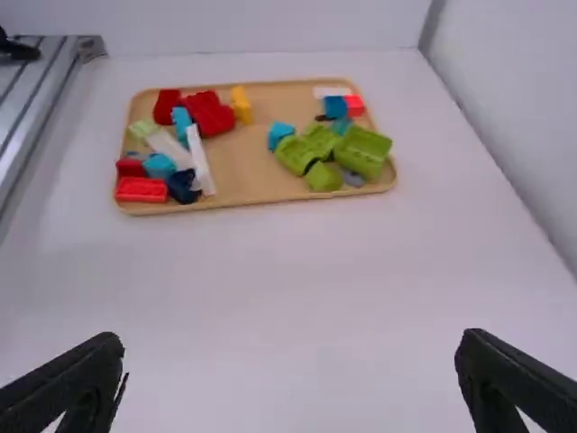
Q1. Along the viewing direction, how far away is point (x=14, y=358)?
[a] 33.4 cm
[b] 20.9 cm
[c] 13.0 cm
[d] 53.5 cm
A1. a

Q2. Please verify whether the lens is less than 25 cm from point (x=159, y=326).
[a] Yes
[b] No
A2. b

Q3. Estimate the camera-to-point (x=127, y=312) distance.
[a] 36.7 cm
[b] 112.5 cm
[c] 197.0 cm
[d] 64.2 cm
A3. a

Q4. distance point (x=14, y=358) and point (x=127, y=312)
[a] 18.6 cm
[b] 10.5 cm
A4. b

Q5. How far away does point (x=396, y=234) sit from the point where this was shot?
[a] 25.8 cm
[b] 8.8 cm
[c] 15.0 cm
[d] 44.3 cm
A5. d

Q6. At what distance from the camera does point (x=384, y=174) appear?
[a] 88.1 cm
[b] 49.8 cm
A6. b

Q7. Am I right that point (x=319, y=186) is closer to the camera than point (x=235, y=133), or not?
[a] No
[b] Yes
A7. b

